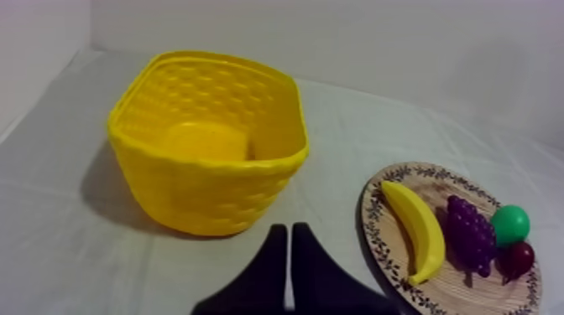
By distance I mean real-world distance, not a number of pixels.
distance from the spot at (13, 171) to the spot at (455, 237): 587 millimeters.
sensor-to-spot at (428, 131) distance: 651 millimeters.
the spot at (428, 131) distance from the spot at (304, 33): 336 millimeters.
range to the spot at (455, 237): 381 millimeters.
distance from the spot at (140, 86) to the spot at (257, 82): 166 millimeters.
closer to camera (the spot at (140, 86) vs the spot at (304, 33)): The spot at (140, 86).
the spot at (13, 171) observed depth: 312 millimeters.
